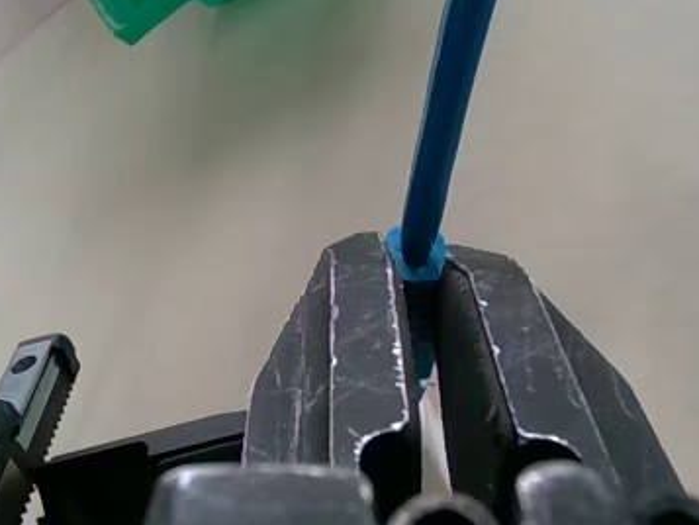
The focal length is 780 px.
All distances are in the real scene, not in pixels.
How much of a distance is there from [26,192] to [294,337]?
0.306 m

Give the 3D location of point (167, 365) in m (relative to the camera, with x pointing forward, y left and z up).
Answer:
(0.225, 0.053, -0.030)

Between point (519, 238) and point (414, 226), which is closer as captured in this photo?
point (414, 226)

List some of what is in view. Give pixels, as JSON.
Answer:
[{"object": "cable", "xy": [470, 34]}]

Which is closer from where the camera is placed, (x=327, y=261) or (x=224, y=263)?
(x=327, y=261)

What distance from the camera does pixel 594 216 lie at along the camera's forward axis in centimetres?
14.5

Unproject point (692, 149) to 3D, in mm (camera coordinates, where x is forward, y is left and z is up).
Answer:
(136, -61, 20)

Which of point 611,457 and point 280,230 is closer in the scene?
point 611,457

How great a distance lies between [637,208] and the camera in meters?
0.140

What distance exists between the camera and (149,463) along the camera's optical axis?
14.8cm

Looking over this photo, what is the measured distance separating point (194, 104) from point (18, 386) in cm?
13.8

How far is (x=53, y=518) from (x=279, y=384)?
10.1 centimetres

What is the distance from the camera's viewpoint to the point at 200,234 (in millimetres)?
237

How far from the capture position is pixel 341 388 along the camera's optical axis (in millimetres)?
65

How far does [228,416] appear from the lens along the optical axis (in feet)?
0.487

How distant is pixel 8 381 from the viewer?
0.159 metres

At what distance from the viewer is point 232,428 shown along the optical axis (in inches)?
5.75

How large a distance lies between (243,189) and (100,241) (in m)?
0.079
